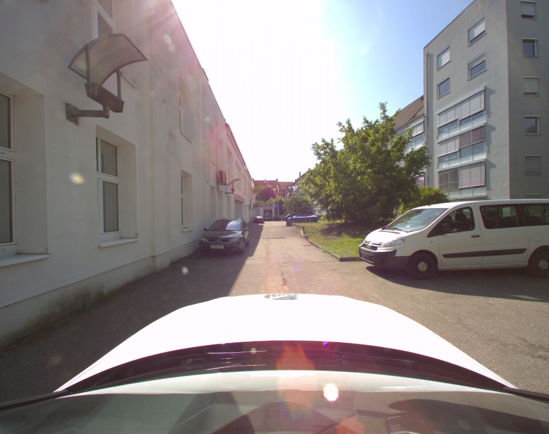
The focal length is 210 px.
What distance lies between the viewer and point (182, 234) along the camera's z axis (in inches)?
300

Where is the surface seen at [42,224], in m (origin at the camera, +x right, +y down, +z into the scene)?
(-3.45, 0.13, 3.00)

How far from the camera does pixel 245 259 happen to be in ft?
23.8

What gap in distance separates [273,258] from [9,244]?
599 centimetres

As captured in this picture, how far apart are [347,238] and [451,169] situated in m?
17.8

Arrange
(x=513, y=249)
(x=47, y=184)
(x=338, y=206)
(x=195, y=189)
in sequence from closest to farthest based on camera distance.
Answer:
(x=47, y=184) → (x=513, y=249) → (x=195, y=189) → (x=338, y=206)

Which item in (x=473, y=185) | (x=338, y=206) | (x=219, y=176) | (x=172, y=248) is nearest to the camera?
(x=172, y=248)

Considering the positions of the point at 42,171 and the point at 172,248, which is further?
the point at 172,248

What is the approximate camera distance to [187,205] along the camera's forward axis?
873cm

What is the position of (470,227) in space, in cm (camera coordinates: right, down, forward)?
(474, 29, 508)

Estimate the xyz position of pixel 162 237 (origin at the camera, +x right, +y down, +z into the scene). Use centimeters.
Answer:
(-338, 64, 599)

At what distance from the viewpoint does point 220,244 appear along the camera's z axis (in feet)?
25.2

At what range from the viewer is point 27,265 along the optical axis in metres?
2.70

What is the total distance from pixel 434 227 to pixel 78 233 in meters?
7.30

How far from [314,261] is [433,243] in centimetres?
328

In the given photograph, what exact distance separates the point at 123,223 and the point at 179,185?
110 inches

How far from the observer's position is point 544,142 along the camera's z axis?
16255 mm

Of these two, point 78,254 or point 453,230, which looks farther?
point 453,230

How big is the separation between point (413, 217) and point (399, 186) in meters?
8.51

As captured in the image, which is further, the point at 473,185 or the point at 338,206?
the point at 473,185

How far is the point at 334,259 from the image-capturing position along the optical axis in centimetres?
730

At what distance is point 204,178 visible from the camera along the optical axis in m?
10.1

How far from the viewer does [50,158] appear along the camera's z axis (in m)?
3.00
